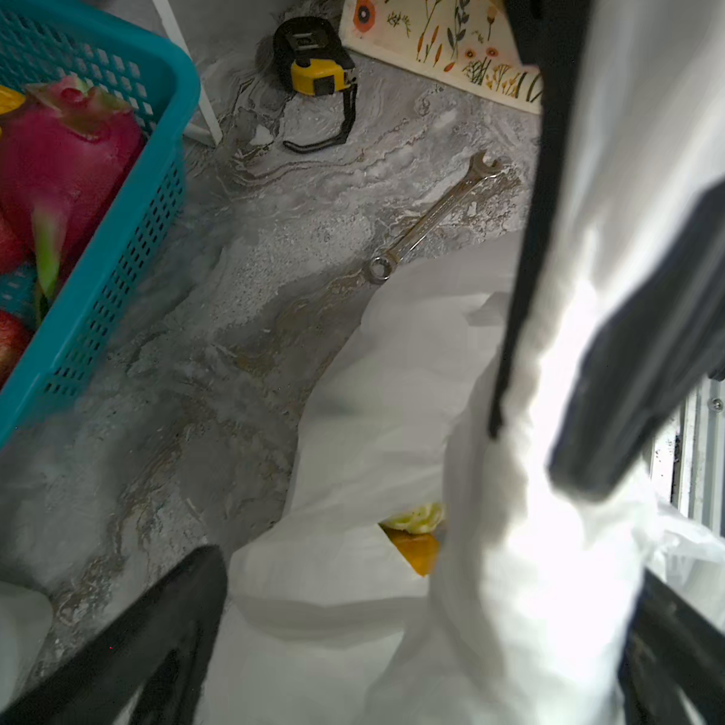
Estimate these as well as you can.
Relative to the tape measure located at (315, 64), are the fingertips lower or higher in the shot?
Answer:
The fingertips are lower in the shot.
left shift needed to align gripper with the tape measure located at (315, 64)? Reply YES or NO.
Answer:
YES.
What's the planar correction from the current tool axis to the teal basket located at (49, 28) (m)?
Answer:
It's 0.231 m left and 0.138 m up.
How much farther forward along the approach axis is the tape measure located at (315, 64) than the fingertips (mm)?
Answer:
About 366 mm, forward only.
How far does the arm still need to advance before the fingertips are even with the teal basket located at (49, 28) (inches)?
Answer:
The teal basket located at (49, 28): 10.2 in.
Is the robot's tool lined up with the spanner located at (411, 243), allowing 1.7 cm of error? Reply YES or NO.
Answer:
YES.
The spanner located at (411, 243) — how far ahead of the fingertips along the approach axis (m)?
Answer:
0.307 m in the pointing direction.
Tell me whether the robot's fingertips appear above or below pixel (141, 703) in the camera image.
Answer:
The robot's fingertips appear above pixel (141, 703) in the camera image.
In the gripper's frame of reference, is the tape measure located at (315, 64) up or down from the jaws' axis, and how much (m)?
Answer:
Move 0.130 m up.
